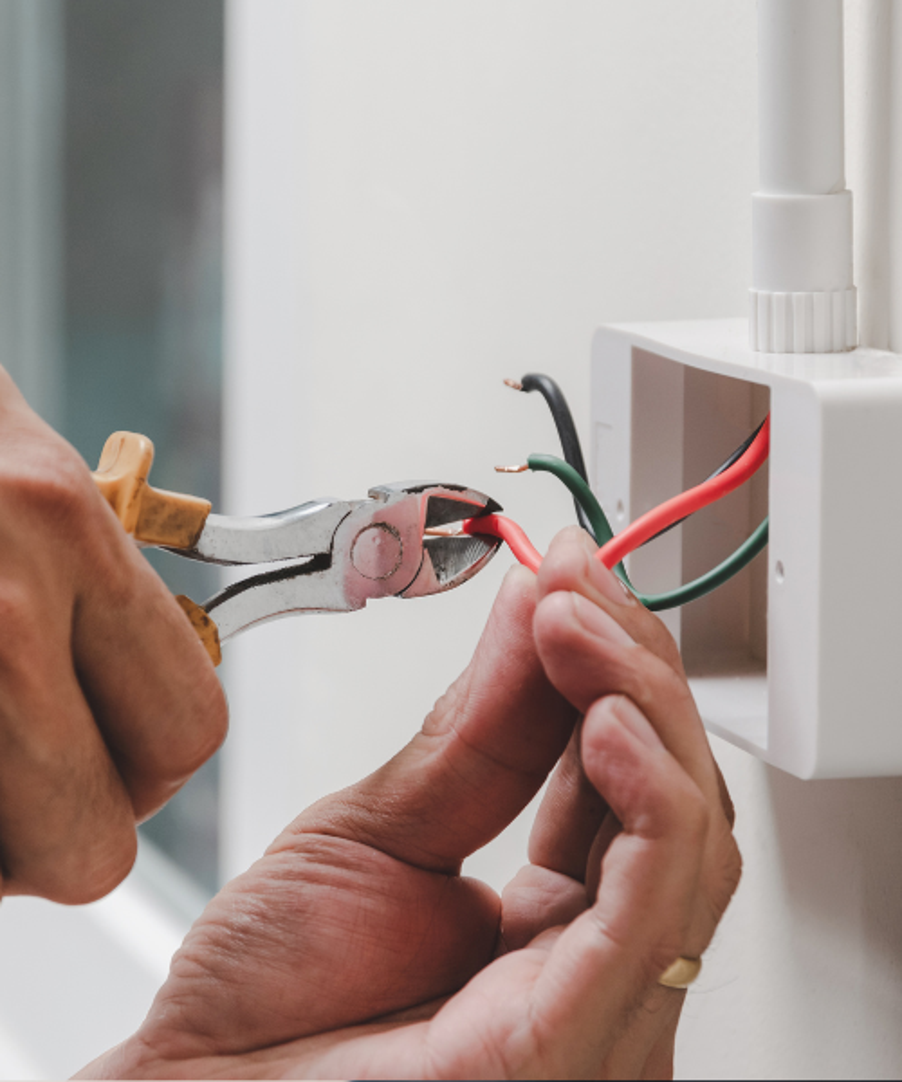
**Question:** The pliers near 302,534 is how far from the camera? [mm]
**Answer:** Around 401 mm.

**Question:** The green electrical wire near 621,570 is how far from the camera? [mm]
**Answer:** Around 420 mm.

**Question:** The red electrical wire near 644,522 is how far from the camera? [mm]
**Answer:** Around 393 mm.

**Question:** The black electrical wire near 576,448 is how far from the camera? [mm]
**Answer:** Around 445 mm.

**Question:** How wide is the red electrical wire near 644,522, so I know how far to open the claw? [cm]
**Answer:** Around 0.5 cm.

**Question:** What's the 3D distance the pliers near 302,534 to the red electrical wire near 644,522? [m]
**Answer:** Around 0.075 m.

